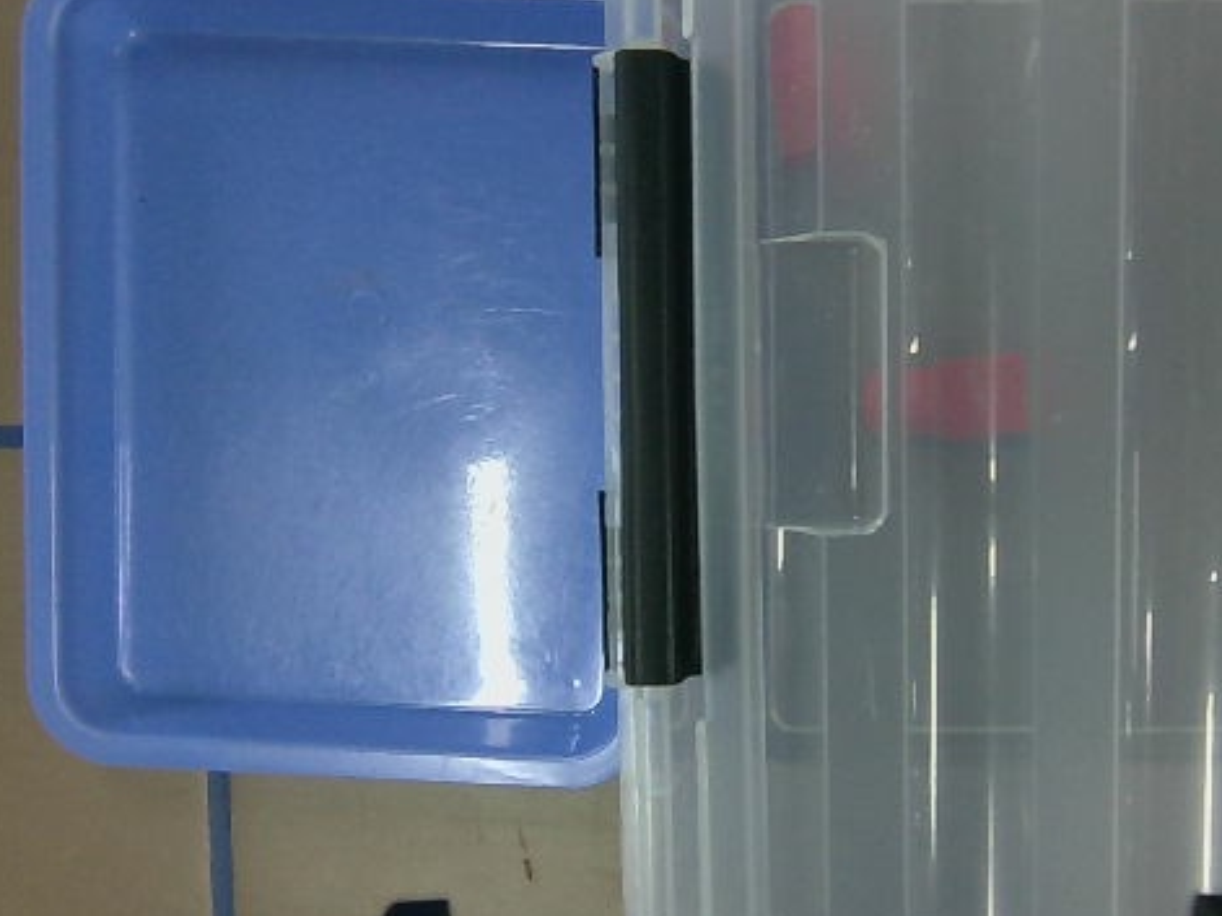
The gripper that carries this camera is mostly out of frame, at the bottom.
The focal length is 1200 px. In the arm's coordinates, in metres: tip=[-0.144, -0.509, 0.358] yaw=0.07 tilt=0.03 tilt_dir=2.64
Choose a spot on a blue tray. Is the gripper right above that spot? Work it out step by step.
Blue tray: at (317, 310)
Spot straight below the gripper: (786, 537)
Error right in the image ≈ -0.198 m
Error up in the image ≈ 0.098 m
Image right, in the arm's axes = (cos(yaw), sin(yaw)) = (cos(0.07), sin(0.07)) = (0.998, 0.070)
Image up, in the arm's axes = (-sin(yaw), cos(yaw)) = (-0.070, 0.998)
Move = error right × image right + error up × image up = -0.198 × (0.998, 0.070) + 0.098 × (-0.070, 0.998) = (-0.204, 0.084) m
Goal = tip + move = (-0.144, -0.509) + (-0.204, 0.084) = (-0.348, -0.425) m
Distance to move = √((-0.204)² + 0.084²) = 0.221 m
Lined up (within 0.02 m)? 0.221 ≥ 0.02, so no
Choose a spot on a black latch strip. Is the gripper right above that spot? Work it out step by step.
Black latch strip: at (652, 76)
Spot straight below the gripper: (786, 537)
Error right in the image ≈ -0.038 m
Error up in the image ≈ 0.152 m
Image right, in the arm's axes = (cos(yaw), sin(yaw)) = (cos(0.07), sin(0.07)) = (0.998, 0.070)
Image up, in the arm's axes = (-sin(yaw), cos(yaw)) = (-0.070, 0.998)
Move = error right × image right + error up × image up = -0.038 × (0.998, 0.070) + 0.152 × (-0.070, 0.998) = (-0.049, 0.149) m
Goal = tip + move = (-0.144, -0.509) + (-0.049, 0.149) = (-0.193, -0.360) m
Distance to move = √((-0.049)² + 0.149²) = 0.157 m
Lined up (within 0.02 m)? 0.157 ≥ 0.02, so no
